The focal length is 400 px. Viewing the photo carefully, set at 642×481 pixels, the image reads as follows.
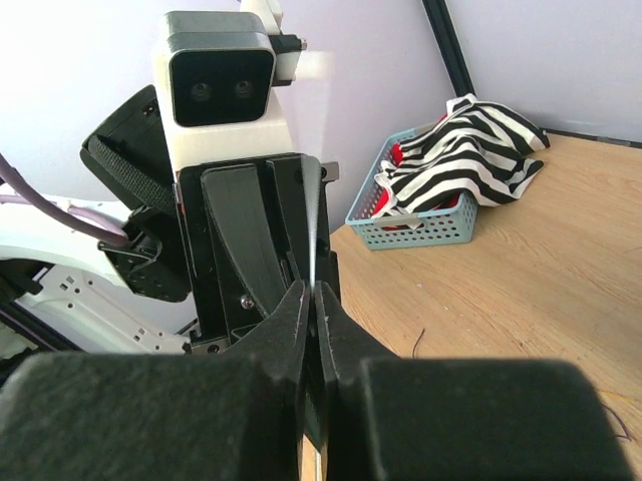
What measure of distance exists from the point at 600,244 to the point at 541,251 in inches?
2.76

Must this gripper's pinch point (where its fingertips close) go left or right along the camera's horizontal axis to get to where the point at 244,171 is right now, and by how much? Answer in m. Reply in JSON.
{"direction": "left", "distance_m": 0.027}

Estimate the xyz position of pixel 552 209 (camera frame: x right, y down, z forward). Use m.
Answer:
(0.350, -0.051, 0.597)

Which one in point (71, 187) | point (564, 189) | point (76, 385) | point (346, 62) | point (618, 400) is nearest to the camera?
point (76, 385)

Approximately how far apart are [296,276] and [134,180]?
13.0cm

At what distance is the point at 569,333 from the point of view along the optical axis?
1.465ft

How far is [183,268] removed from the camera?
0.27m

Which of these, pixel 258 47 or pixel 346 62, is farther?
pixel 346 62

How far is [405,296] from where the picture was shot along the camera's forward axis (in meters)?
0.62

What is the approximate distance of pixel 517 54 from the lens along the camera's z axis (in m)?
0.73

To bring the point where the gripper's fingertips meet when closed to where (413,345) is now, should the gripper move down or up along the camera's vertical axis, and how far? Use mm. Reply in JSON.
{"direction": "down", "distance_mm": 124}

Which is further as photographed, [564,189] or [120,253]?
[564,189]

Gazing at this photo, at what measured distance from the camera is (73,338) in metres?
0.65

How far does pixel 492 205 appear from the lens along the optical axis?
67.1cm

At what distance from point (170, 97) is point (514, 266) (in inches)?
20.86

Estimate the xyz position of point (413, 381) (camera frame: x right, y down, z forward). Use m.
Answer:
(0.007, 0.011, 0.032)

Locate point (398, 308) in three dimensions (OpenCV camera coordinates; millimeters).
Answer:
(117, 101, 611)

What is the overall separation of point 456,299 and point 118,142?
0.48m

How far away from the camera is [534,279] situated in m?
0.52

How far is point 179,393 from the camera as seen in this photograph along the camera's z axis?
3.4 cm

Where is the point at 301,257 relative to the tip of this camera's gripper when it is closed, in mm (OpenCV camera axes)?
(-3, -12, 14)

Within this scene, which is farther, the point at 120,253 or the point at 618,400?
the point at 618,400

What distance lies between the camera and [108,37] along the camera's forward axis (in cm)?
63.8

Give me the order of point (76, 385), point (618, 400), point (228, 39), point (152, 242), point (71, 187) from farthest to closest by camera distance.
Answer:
point (71, 187) → point (618, 400) → point (152, 242) → point (228, 39) → point (76, 385)

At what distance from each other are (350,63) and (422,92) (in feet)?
0.64

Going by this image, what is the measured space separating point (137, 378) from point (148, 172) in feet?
0.71

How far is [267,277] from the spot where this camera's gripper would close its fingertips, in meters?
0.02
